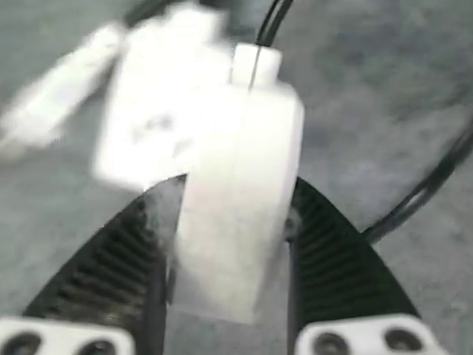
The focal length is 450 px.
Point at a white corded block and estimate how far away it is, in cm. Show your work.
Location: (241, 179)
Edges: (190, 172), (291, 194)
Size in pixels = sqrt((291 - 190)^2 + (194 - 172)^2) = 103 px
Real size: about 2.5 cm
Distance from the camera = focal length * real size / size in pixels = 450 * 2.5 / 103 = 10.9 cm
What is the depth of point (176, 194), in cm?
11.1
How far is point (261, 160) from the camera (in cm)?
10.5
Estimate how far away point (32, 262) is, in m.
0.172
